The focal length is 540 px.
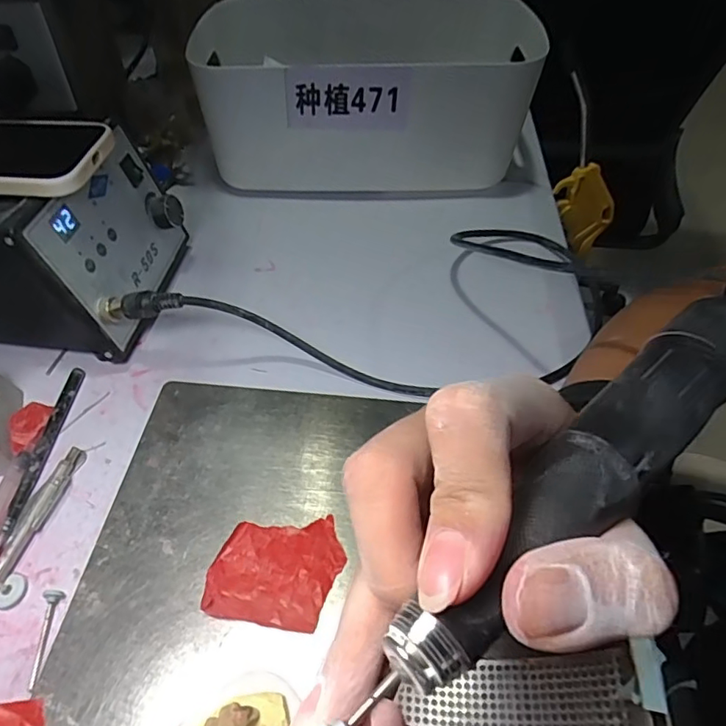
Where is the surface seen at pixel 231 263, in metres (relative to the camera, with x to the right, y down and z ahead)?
(-0.112, -0.084, 0.443)

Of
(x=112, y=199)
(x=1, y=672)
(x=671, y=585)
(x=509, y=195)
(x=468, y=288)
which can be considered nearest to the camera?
(x=671, y=585)

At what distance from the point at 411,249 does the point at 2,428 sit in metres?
0.33

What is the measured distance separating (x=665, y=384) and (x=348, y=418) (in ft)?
0.68

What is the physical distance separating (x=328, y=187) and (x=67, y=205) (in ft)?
0.80

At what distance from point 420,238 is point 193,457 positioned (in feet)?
0.89

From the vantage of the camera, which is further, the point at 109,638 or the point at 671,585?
the point at 109,638

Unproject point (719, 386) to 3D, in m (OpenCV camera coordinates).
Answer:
(0.099, 0.006, 0.160)

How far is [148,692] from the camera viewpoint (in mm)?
235

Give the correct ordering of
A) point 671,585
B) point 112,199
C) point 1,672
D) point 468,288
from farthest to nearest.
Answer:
1. point 468,288
2. point 112,199
3. point 1,672
4. point 671,585

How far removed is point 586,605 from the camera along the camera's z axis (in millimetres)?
120

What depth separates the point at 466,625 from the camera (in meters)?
0.12

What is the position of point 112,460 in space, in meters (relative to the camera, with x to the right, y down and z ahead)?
(-0.153, 0.059, 0.314)

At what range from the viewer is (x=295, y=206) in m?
0.49

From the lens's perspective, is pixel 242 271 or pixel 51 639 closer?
pixel 51 639

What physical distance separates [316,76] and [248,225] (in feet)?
0.43

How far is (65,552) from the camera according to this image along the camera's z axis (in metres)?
0.28

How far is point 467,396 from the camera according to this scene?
0.421ft

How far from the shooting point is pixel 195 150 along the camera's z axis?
55.7cm

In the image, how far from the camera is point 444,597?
0.12 metres

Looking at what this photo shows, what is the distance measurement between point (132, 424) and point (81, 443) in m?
0.03

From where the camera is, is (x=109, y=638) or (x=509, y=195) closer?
(x=109, y=638)

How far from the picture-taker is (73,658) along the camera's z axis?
242 millimetres
